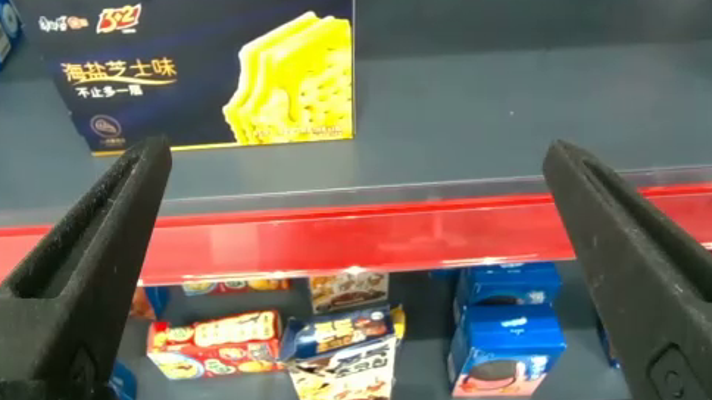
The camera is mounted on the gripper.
Query: Distance of the dark blue cracker box at pixel x=202, y=50 from the lens?
Result: 0.236 m.
Query: What's the depth to point x=18, y=369?
Result: 0.063 m.
Query: What's the depth of point x=505, y=369 in this frame?
Result: 0.544 m.
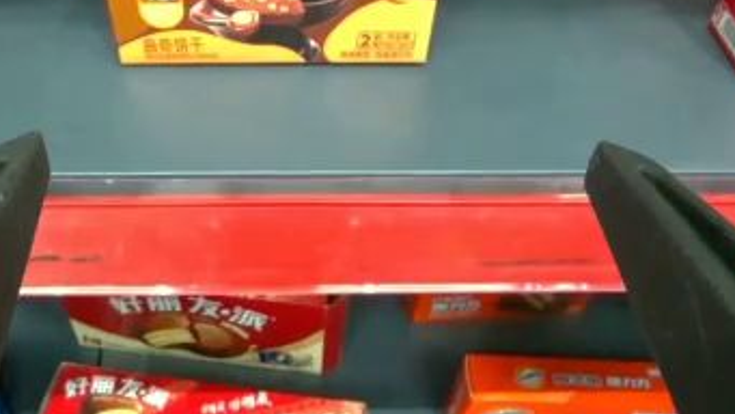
Query: Distance of point x=233, y=354 from the lens?
Result: 0.658 m.
Query: What's the depth to point x=184, y=169?
Result: 0.266 m.
Query: What's the depth of point x=406, y=343 in this frame?
Result: 0.701 m.
